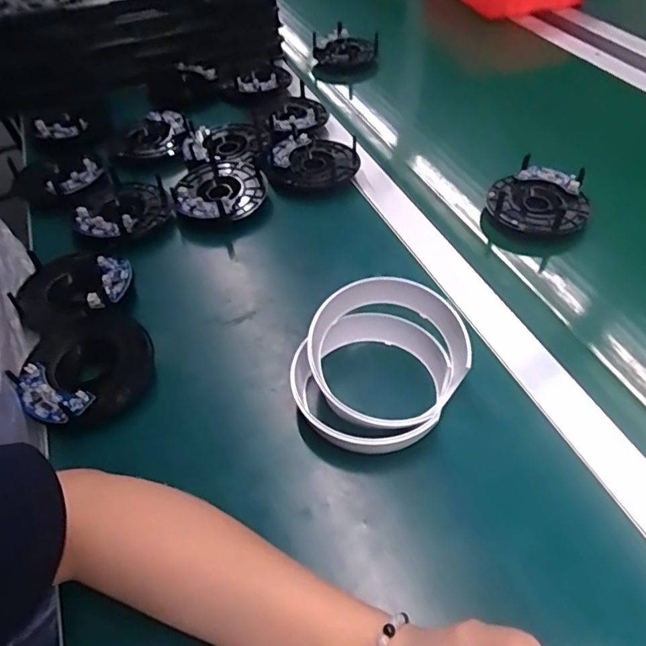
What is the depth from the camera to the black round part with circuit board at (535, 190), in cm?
55.4
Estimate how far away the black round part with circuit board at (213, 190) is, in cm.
59.4
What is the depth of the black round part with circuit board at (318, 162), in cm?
62.3
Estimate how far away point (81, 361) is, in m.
0.42
